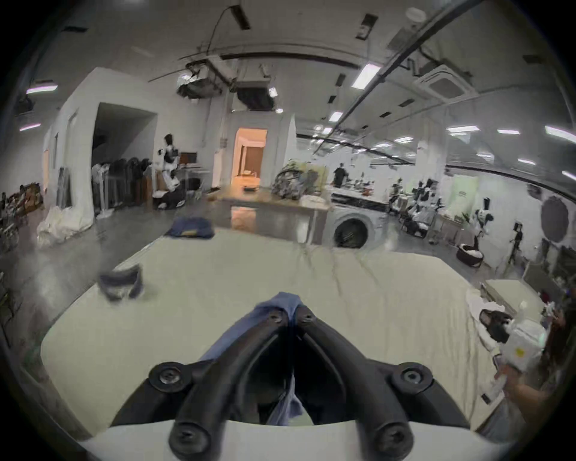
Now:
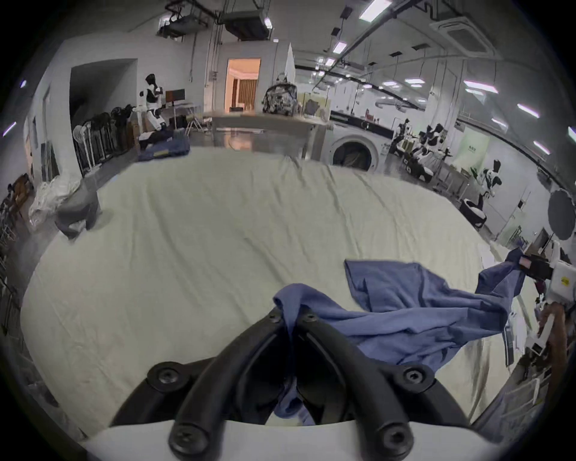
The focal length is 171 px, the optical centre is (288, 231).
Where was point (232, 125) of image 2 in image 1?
[245, 205]
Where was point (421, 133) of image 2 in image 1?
[414, 190]
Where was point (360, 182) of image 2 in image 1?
[359, 265]
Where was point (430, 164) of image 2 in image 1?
[424, 219]
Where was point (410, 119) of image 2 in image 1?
[402, 177]
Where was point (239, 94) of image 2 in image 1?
[246, 161]
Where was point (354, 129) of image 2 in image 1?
[352, 208]
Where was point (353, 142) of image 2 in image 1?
[352, 219]
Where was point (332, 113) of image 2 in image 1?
[333, 196]
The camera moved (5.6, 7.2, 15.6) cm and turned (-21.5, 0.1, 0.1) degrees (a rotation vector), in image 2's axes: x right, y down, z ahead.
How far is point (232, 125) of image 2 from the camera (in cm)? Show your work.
In image 1: (245, 205)
Lens distortion: too large to triangulate
Estimated depth ~ 103.4 cm
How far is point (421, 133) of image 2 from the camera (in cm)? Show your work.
In image 1: (414, 190)
Lens distortion: too large to triangulate
Estimated depth ~ 347.1 cm
